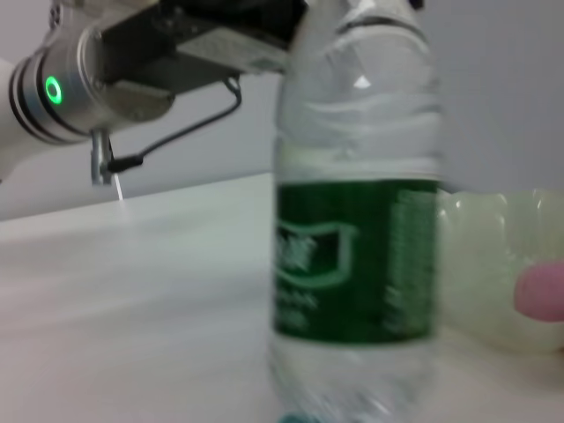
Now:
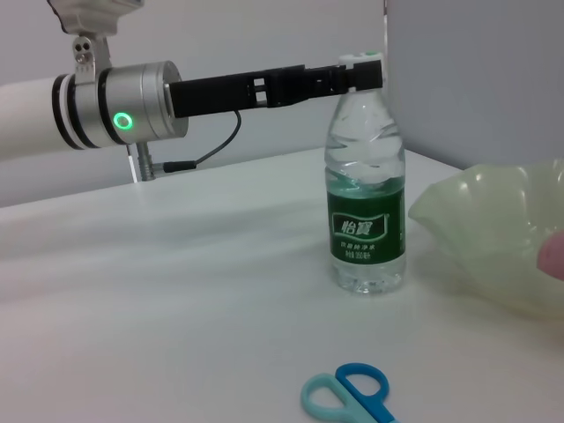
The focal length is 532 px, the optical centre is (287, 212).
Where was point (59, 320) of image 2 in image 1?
[35, 348]
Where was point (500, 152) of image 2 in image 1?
[483, 176]
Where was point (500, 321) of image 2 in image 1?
[475, 355]
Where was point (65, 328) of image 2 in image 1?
[41, 356]
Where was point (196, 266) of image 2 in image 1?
[176, 291]
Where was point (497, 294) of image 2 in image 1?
[473, 327]
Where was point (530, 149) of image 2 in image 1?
[511, 174]
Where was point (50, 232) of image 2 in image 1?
[32, 251]
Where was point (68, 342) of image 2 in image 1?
[43, 372]
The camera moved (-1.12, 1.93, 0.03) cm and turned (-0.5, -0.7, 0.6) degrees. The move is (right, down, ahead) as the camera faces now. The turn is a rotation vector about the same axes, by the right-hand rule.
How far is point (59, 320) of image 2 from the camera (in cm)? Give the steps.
Match in image 1: (35, 348)
Lens distortion: small
Without the rotation = (35, 348) rotated by (0.5, 0.7, -0.6) degrees = (45, 345)
Disparity in y = 345 − 320 = 25 px
Pixels from centre = 345 − 212 = 133 px
Depth = (focal length × move down − pixels from centre × move ahead) / disparity = (532 × 1.93 − 133 × 0.03) / 25 = (1026.76 − 3.99) / 25 = 1022.77 / 25 = 40.9 cm
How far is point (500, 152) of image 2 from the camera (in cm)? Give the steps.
Match in image 1: (483, 176)
Lens distortion: small
Without the rotation = (483, 176) rotated by (0.5, 0.7, -0.6) degrees = (490, 169)
Disparity in y = 169 − 152 = 17 px
Pixels from centre = 169 − 212 = -43 px
Depth = (focal length × move down − pixels from centre × move ahead) / disparity = (532 × 1.93 − (-43) × 0.03) / 17 = (1026.76 − (-1.29)) / 17 = 1028.05 / 17 = 60.5 cm
